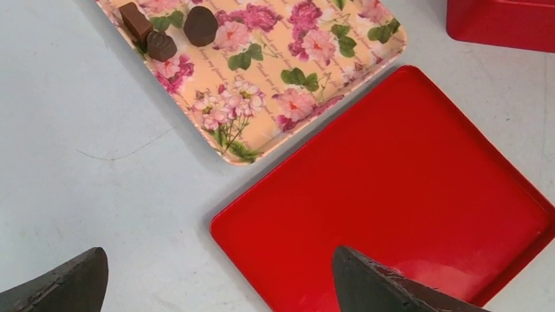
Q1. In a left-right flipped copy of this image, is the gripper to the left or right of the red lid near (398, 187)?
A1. right

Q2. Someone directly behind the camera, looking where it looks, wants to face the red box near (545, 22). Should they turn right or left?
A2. right

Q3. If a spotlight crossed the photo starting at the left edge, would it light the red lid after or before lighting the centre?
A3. after

